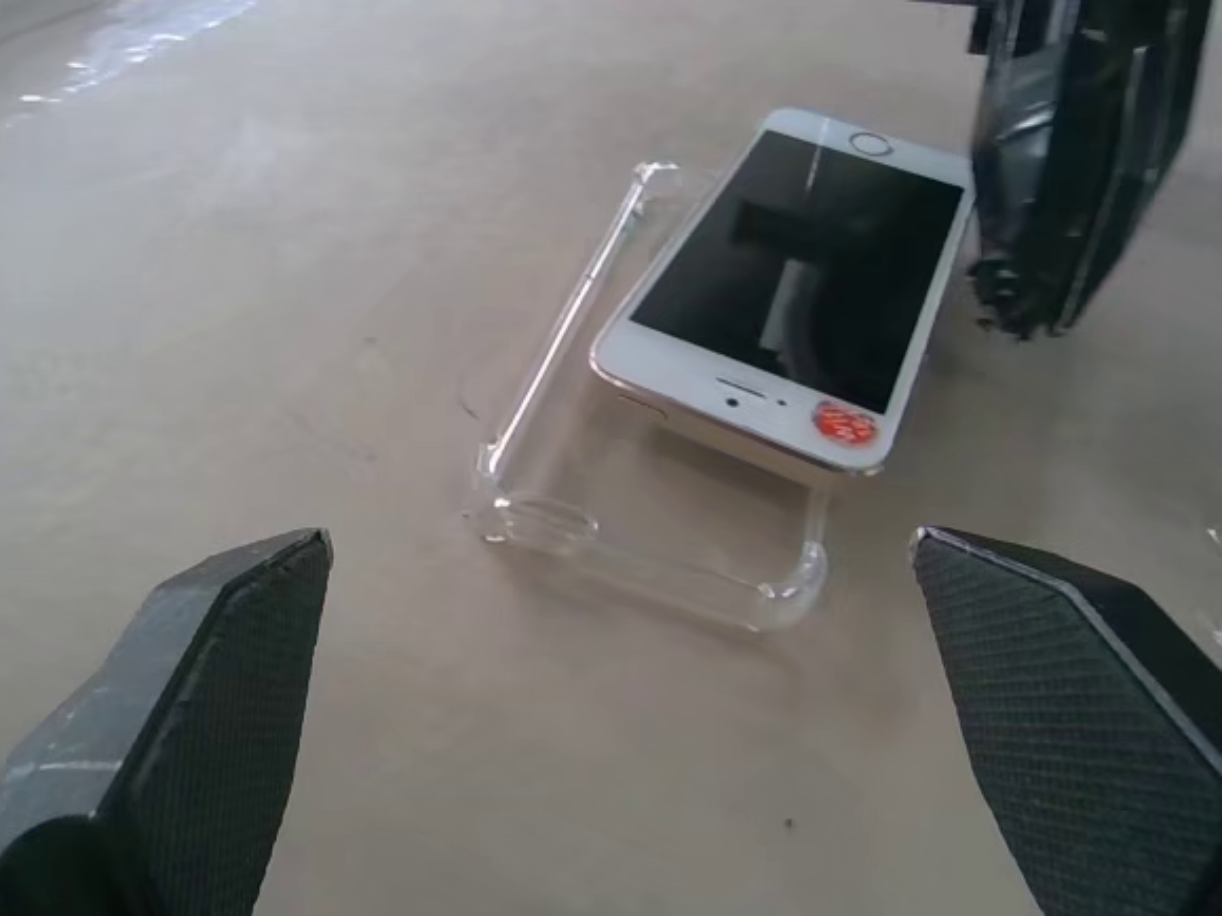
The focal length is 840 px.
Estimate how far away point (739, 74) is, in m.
0.272
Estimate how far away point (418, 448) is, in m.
0.160
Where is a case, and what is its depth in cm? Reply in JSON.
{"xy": [627, 505], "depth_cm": 15.7}
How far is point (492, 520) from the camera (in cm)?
15.1
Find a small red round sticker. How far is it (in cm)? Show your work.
Pixel: (849, 427)
Opposite edges: (816, 416), (876, 436)
Size in pixels = √((876 - 816)² + (436 - 416)²) = 63 px
Physical size ≈ 1.1 cm
Depth = focal length × physical size / size in pixels = 840 × 1.1 / 63 = 14.7 cm
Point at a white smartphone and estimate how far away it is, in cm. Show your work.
Pixel: (779, 326)
Opposite edges: (670, 243), (930, 332)
Size in pixels = √((930 - 670)² + (332 - 243)²) = 275 px
Physical size ≈ 5.6 cm
Depth = focal length × physical size / size in pixels = 840 × 5.6 / 275 = 17.1 cm
